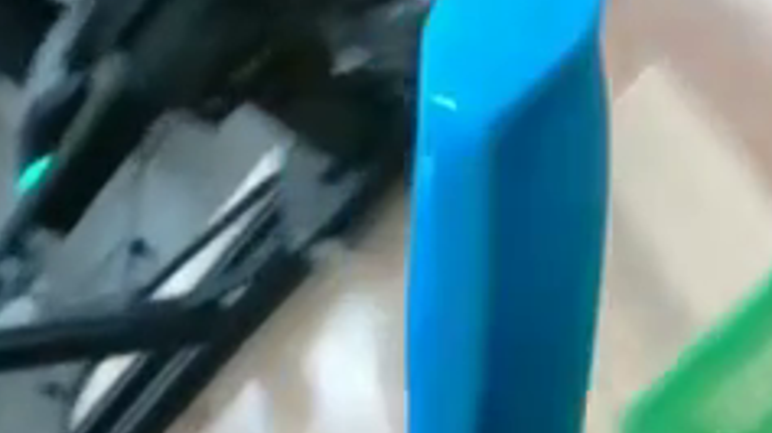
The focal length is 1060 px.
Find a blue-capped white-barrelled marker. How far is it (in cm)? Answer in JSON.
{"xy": [506, 320], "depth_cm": 6.5}
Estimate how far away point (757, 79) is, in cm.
37.1
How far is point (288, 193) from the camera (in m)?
0.59
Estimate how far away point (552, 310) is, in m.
0.07
